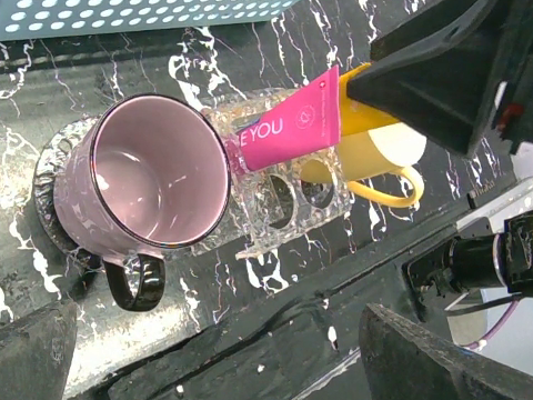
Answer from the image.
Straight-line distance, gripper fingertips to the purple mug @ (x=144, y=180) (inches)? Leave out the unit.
8.7
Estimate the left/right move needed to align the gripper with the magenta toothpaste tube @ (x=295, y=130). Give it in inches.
1.7 right
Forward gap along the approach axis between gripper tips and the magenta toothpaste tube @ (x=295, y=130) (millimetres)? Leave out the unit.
150
